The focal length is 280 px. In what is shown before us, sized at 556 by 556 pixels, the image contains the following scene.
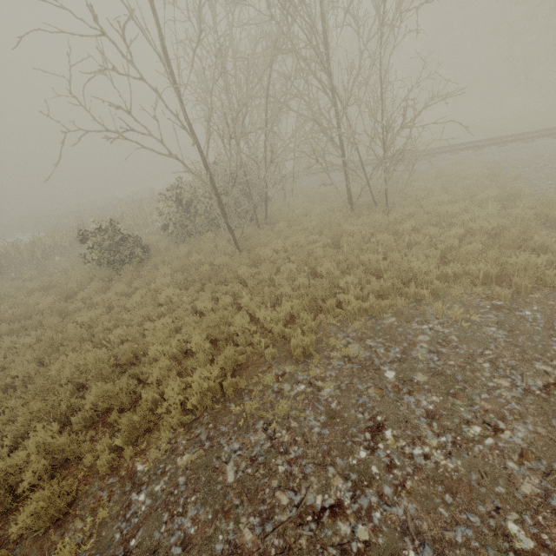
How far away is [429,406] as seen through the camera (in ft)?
13.3

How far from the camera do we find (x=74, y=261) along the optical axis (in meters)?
14.9

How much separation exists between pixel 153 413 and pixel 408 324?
16.9 ft

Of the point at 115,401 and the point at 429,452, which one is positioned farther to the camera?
the point at 115,401

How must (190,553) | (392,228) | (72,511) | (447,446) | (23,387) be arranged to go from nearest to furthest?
1. (190,553)
2. (447,446)
3. (72,511)
4. (23,387)
5. (392,228)

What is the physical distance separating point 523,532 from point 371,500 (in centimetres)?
143

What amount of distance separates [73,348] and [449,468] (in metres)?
8.32

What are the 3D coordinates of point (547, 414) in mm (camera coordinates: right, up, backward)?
(3502, -1776, -3609)

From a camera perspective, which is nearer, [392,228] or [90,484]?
[90,484]

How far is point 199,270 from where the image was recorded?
9.60 m

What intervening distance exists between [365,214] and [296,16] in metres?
6.71

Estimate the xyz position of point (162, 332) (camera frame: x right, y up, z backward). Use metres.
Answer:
(-2.85, -1.35, -6.89)

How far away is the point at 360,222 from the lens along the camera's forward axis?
10.1 meters

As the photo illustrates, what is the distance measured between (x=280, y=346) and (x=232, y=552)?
10.8ft

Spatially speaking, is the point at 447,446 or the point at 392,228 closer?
the point at 447,446

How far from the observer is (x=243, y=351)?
5949 millimetres

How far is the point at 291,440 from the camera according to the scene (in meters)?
4.07

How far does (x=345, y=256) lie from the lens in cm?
827

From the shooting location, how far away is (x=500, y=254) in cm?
654

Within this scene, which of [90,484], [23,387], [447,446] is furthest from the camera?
[23,387]

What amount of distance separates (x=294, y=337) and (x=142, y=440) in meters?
3.26

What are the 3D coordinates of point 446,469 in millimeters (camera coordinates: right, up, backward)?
(2021, -2303, -3342)

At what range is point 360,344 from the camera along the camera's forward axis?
5.42m
